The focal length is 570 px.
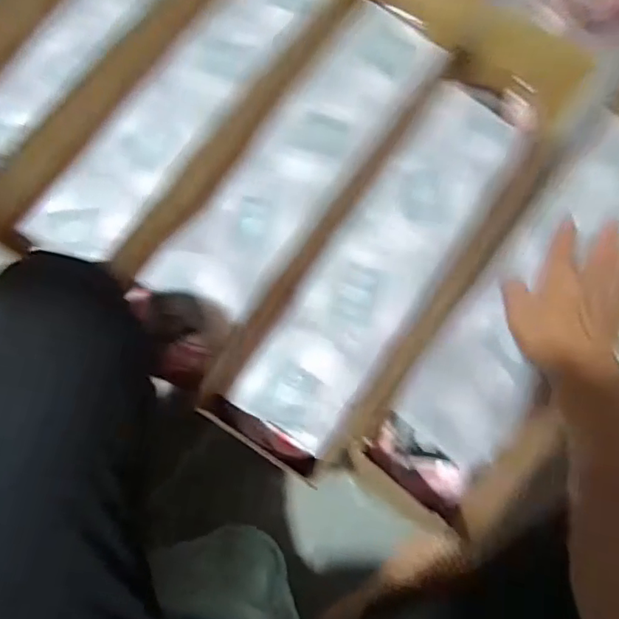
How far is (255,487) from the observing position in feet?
2.432

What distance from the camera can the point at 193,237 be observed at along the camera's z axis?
23.22 inches

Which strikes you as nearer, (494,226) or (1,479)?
(1,479)

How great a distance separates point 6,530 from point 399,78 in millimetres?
566

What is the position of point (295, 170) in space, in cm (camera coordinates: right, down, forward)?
(-1.6, -15.0, 61.7)

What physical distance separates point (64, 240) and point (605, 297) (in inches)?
20.20

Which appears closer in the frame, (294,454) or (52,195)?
(294,454)

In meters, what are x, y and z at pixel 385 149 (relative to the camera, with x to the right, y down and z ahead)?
(0.079, -0.169, 0.612)

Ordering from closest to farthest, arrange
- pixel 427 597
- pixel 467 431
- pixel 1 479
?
1. pixel 1 479
2. pixel 427 597
3. pixel 467 431

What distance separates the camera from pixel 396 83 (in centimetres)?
62.6

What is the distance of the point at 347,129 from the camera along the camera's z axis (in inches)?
24.56

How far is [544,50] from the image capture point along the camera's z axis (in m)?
0.621

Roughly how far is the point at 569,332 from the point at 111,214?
1.500ft

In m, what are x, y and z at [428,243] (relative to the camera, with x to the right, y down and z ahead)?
(0.122, -0.067, 0.600)

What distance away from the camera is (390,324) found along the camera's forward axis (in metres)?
0.582

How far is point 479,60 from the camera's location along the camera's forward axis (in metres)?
0.656

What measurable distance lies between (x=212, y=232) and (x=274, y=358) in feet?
0.496

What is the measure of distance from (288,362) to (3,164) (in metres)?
0.347

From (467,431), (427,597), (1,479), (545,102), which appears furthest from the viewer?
(545,102)

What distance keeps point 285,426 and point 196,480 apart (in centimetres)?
24.7

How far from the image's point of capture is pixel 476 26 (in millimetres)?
646

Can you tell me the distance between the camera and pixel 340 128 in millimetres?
625
